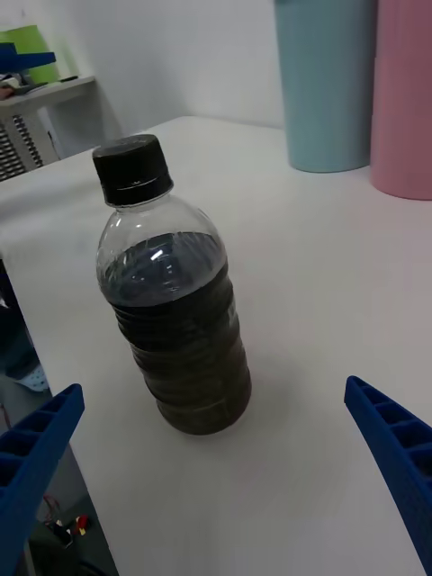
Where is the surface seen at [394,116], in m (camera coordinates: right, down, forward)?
(0.208, -0.199, 0.399)

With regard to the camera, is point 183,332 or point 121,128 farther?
point 121,128

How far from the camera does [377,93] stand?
0.415 meters

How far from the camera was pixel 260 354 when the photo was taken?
0.941ft

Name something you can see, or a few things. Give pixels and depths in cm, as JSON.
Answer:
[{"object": "light blue bin", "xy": [328, 80], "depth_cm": 45.9}, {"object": "PET bottle", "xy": [174, 297], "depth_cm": 16.8}, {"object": "grey shelf", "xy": [44, 99], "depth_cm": 150.5}, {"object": "pink bin", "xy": [406, 94], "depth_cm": 37.6}]

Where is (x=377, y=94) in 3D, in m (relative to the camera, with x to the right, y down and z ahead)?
(0.196, -0.234, 0.415)

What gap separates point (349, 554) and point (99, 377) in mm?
215

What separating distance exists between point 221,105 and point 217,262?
0.849 meters

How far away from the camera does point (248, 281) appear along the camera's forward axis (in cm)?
36.4

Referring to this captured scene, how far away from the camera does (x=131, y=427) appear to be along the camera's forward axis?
0.256 metres

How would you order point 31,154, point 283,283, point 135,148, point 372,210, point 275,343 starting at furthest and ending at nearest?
point 31,154 > point 372,210 > point 283,283 > point 275,343 > point 135,148

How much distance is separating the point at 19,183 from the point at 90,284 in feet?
1.882

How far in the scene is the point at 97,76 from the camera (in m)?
1.474

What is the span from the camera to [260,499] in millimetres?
202

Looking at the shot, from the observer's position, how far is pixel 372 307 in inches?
11.94

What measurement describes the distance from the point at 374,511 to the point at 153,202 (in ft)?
0.646

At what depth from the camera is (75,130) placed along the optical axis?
7.064 ft

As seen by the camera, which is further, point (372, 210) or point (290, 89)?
point (290, 89)
